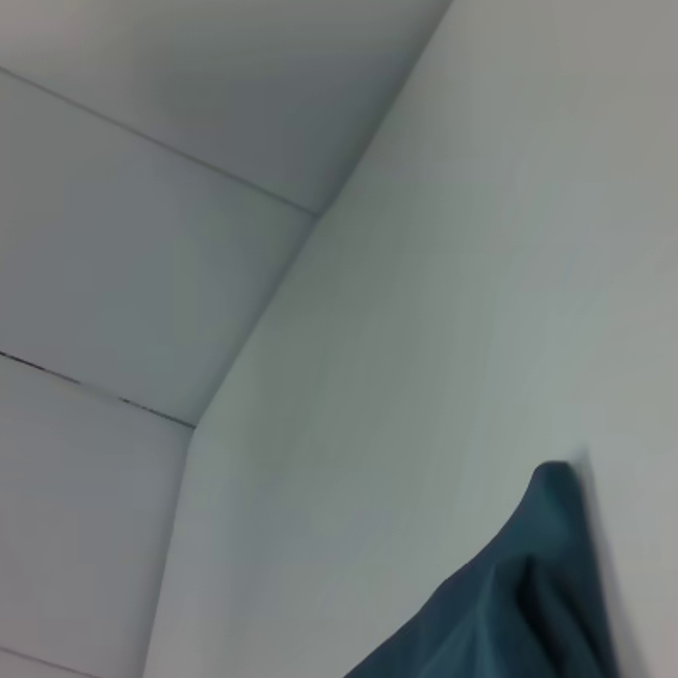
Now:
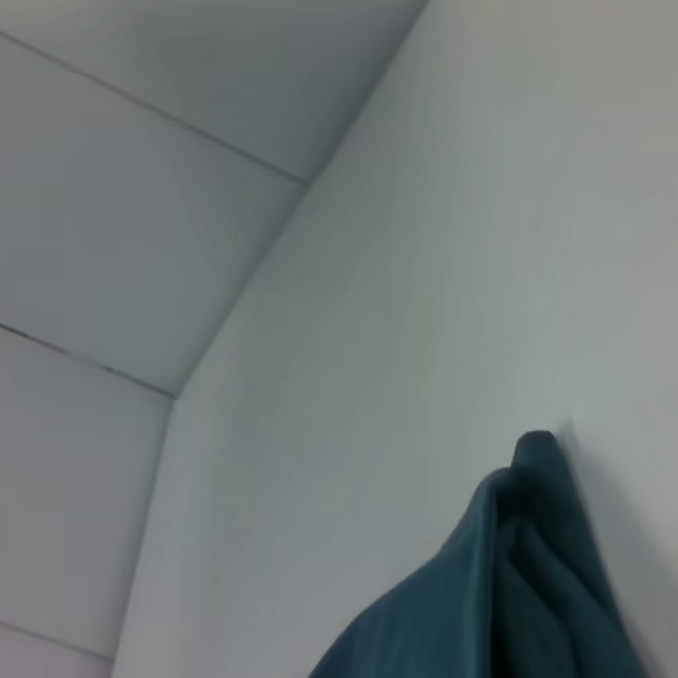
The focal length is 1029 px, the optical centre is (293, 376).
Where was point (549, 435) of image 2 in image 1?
[565, 465]
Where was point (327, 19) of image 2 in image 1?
[334, 53]
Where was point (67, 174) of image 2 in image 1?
[80, 210]
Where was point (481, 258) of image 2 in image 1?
[491, 288]
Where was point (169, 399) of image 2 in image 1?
[188, 429]
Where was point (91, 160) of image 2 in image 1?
[104, 196]
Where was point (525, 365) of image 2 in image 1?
[538, 394]
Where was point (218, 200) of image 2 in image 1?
[230, 231]
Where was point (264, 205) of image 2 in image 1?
[275, 235]
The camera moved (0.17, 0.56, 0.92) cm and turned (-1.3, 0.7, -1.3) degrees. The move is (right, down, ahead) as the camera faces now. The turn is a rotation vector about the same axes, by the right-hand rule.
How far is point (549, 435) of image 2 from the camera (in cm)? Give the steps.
In image 1: (565, 465)
Lens distortion: small
With the camera's turn undone = (565, 465) rotated by (1.3, -0.7, 1.3) degrees = (549, 447)
Parallax in y = 447 - 435 = 12 px
Pixels from centre = 447 - 376 = 71 px
Depth = (focal length · move down - pixels from centre · move ahead) / parallax = (1029 · 0.56 - 71 · 0.92) / 12 = (576.24 - 65.32) / 12 = 510.92 / 12 = 42.6 cm
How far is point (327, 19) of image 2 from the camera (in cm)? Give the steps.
In image 1: (334, 53)
Lens distortion: small
With the camera's turn undone = (334, 53) rotated by (1.3, -0.7, 1.3) degrees = (329, 28)
Parallax in y = 28 - 19 = 9 px, too small to triangulate
Depth by eye ≈ 99.1 cm
